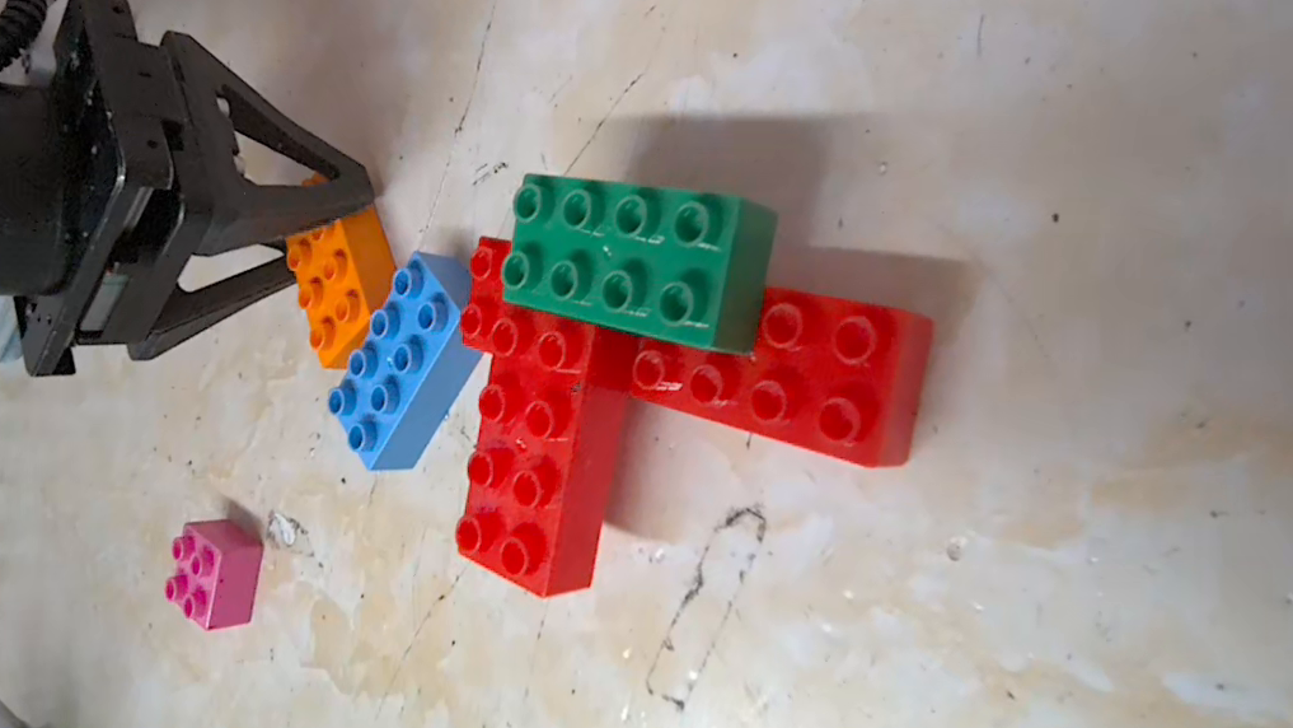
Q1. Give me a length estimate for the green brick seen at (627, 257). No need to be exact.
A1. Approximately 64mm.

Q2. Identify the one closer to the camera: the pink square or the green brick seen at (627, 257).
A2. Going with the green brick.

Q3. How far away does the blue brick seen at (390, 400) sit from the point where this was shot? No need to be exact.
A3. 274mm from the camera.

